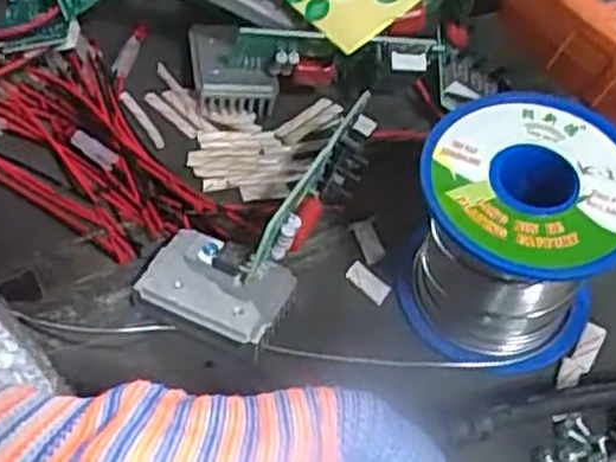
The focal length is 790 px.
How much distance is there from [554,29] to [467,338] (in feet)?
0.39

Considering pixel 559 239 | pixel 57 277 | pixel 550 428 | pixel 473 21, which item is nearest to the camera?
pixel 559 239

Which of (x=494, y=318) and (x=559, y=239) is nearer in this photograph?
(x=559, y=239)

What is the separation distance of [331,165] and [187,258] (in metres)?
0.06

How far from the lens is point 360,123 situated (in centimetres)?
27.8

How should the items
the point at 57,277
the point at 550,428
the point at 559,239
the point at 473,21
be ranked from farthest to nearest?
the point at 473,21 → the point at 57,277 → the point at 550,428 → the point at 559,239

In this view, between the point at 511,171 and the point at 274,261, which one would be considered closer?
the point at 511,171

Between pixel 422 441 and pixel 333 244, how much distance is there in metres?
0.13

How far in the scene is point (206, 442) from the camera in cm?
14.7

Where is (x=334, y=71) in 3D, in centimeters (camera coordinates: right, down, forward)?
(1.1, -6.5, 32.6)

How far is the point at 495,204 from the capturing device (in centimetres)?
22.6

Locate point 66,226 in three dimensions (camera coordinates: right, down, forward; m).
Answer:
(-0.088, -0.002, 0.289)

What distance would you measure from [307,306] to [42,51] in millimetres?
158

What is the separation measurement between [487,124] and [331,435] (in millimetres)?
122

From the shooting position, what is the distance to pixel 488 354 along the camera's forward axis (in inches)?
10.32

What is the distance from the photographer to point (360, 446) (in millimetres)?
164

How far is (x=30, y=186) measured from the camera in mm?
300

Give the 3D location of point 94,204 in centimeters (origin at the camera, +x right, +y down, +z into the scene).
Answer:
(-8.0, -1.0, 29.5)

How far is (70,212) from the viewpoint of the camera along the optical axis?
0.29 m

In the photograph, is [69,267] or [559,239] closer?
[559,239]

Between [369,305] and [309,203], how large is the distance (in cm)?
4.2

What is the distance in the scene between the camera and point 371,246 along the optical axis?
0.936 feet

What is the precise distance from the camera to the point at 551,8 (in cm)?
29.2
